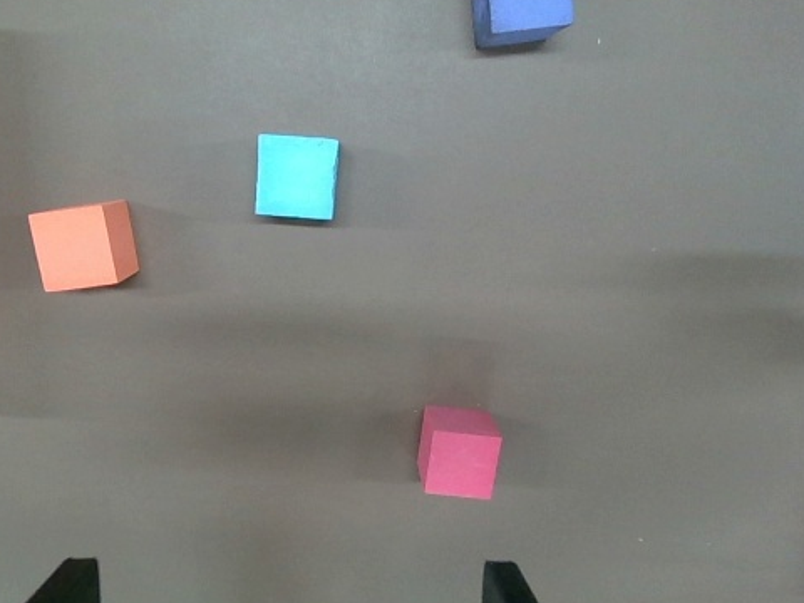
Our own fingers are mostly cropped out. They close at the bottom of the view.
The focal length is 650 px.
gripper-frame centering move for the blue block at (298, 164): 1.7 cm left / 15.7 cm up
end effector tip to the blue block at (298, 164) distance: 37.1 cm
